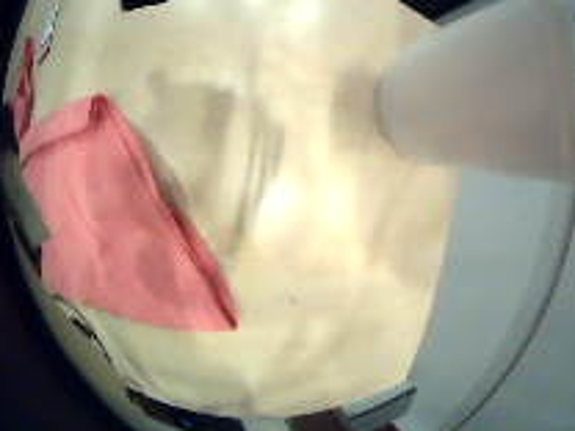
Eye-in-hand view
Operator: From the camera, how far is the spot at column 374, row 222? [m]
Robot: 0.255 meters
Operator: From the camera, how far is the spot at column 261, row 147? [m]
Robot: 0.206 meters
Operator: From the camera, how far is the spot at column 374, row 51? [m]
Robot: 0.179 meters
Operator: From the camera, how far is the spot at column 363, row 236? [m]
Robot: 0.259 meters
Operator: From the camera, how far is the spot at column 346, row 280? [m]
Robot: 0.277 meters
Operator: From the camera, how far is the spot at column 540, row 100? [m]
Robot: 0.041 meters
